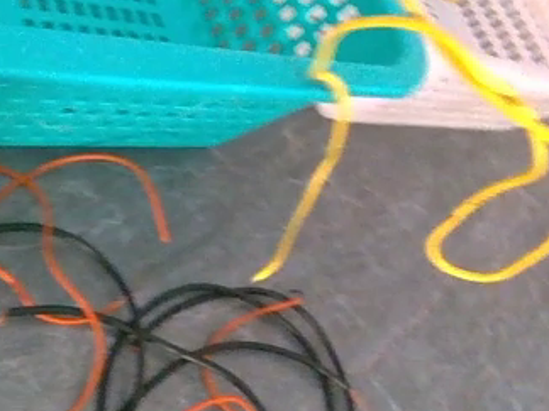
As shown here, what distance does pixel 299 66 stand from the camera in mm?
219

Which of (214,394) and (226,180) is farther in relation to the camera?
(226,180)

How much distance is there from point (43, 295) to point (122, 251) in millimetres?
39

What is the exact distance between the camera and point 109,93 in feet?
0.71

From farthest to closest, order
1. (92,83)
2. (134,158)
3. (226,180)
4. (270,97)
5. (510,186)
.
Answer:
(510,186) > (226,180) > (134,158) > (270,97) > (92,83)

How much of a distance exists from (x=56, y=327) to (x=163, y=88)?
10.9 cm

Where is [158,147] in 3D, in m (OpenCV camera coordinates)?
(-0.054, -0.027, 0.308)

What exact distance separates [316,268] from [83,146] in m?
0.13

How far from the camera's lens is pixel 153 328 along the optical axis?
0.864 ft

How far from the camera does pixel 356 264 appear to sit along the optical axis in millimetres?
351

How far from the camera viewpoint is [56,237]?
10.15 inches

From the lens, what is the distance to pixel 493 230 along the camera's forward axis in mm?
442

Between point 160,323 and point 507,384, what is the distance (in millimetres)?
211

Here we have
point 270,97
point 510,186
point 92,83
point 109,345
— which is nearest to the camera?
point 92,83

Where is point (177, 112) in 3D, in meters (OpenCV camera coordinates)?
(-0.038, -0.036, 0.253)

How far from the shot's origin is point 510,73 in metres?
0.31

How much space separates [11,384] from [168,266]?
0.08 metres

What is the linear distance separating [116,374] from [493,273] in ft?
0.85

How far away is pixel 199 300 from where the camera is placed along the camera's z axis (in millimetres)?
282

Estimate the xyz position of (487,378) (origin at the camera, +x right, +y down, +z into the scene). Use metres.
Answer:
(0.114, 0.092, 0.371)

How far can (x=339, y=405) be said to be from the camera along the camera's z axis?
0.994ft

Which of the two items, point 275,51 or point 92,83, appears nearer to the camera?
point 92,83

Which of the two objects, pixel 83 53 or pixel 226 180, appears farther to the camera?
pixel 226 180
